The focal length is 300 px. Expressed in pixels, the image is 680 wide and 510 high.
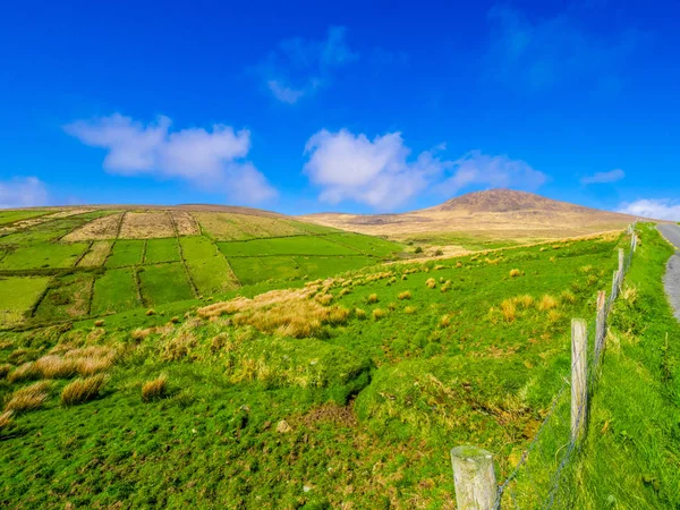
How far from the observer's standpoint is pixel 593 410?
18.6 feet

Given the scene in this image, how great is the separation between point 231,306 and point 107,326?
11.9 m

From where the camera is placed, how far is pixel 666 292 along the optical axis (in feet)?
43.0

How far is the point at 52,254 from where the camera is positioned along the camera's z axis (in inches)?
2709

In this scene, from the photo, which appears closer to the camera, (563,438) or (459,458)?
(459,458)

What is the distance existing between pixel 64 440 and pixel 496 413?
10820 mm

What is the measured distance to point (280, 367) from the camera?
1111 cm

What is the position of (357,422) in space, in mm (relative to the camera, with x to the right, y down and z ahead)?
(506, 4812, 8617)

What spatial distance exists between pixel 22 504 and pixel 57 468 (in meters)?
0.93

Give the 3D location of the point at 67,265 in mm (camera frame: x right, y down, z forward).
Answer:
(-56626, 2237, 62188)

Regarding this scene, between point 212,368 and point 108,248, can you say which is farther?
point 108,248

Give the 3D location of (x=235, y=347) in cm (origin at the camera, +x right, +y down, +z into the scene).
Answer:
(-447, 394, 1276)

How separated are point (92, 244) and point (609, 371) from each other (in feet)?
332

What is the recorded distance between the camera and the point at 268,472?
6793 millimetres

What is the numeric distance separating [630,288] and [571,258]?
12.3 m

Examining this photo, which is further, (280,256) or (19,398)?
(280,256)

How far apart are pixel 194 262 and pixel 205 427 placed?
6700 cm

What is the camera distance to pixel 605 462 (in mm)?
4629

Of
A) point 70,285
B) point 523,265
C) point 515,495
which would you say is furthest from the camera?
point 70,285

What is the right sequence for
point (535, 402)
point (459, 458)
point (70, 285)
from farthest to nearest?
point (70, 285) → point (535, 402) → point (459, 458)

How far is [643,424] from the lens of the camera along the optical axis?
16.9 feet

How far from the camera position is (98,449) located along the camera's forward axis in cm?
725

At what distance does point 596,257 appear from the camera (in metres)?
21.2
